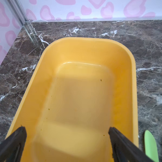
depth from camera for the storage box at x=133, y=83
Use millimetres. Maybe 142 mm.
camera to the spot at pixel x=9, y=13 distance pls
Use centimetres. Maybe 31 cm.
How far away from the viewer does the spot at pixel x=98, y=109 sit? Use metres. 0.19 m or so.
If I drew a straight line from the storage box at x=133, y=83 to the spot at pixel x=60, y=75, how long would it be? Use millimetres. It's about 151 mm.
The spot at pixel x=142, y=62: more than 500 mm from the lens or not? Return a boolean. False
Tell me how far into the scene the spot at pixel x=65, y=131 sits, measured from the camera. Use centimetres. Maybe 17 cm.
